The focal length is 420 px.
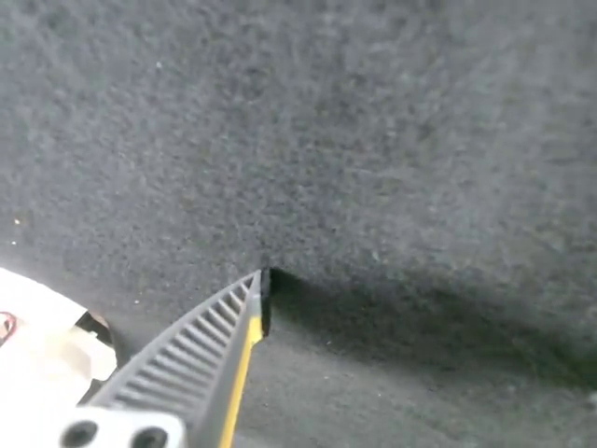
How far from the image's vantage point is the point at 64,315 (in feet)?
0.714

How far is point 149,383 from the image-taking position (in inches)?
3.38

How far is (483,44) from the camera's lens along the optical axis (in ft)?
0.293

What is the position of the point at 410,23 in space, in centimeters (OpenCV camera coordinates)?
(2.6, -4.2, 9.3)

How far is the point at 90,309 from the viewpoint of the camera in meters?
0.215

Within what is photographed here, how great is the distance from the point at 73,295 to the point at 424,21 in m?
0.200

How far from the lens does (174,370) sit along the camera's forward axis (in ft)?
0.295

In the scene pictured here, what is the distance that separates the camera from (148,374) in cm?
8.8

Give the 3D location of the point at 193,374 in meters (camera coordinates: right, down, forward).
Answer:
(-0.020, 0.032, 0.089)

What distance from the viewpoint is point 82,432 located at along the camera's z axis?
72 millimetres

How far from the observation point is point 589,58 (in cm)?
8.3

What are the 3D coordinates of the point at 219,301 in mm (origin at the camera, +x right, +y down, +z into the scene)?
(-19, 22, 114)

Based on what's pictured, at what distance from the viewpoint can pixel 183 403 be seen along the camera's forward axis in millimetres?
80
